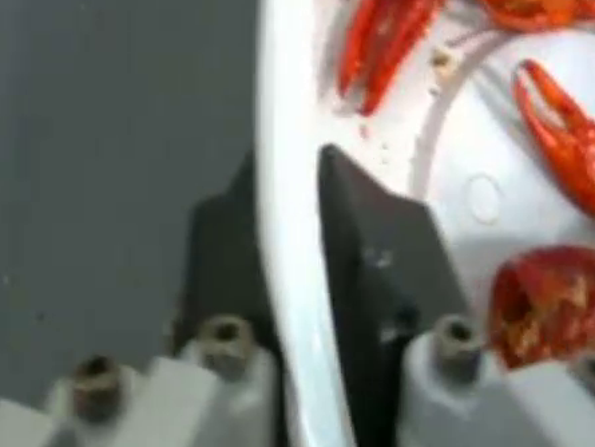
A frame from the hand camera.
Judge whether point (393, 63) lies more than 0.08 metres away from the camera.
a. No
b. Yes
b
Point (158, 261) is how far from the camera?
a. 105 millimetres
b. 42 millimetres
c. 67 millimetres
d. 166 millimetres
d
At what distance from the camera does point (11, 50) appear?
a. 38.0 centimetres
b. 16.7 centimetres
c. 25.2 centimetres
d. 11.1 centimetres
b
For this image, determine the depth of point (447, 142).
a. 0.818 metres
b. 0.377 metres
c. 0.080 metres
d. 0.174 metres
d
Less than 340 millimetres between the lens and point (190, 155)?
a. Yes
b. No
a
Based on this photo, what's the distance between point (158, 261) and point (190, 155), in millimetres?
24 millimetres
